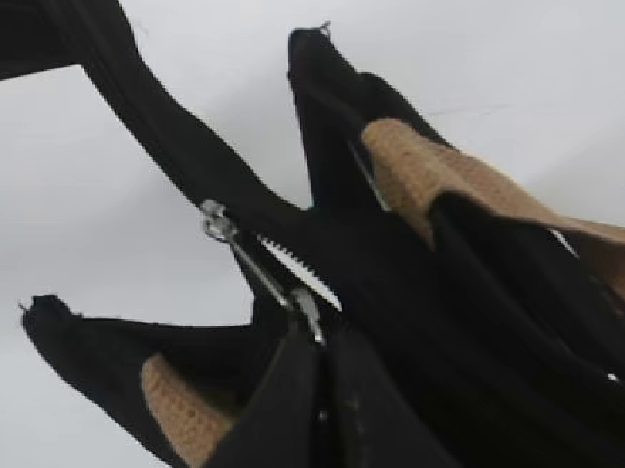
closer to viewer the spot at (595, 51) vs the spot at (98, 172): the spot at (595, 51)
camera-to-spot at (327, 9) distance: 42 centimetres
range to the spot at (68, 261): 43 centimetres
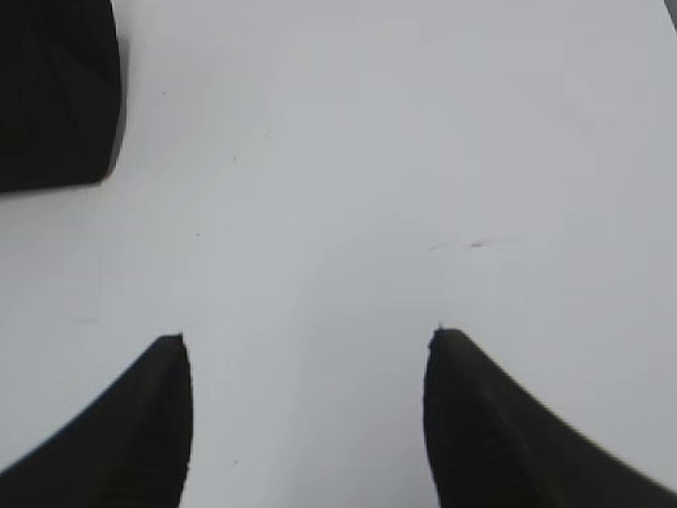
closer to viewer the spot at (270, 76) vs the spot at (424, 316): the spot at (424, 316)
camera-to-spot at (193, 25) distance: 50 centimetres
range to the spot at (21, 270): 38 centimetres
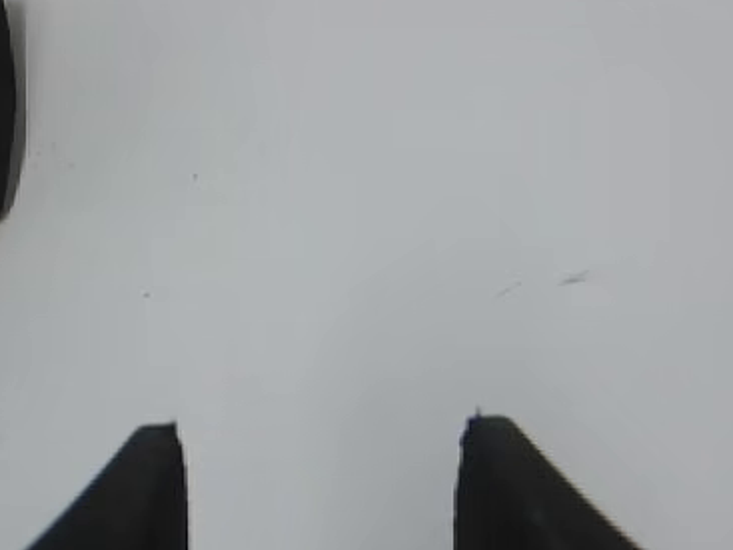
closer to viewer the spot at (556, 7) vs the spot at (42, 251): the spot at (42, 251)
camera-to-spot at (528, 319) distance: 38 centimetres
range to the spot at (488, 123): 44 centimetres
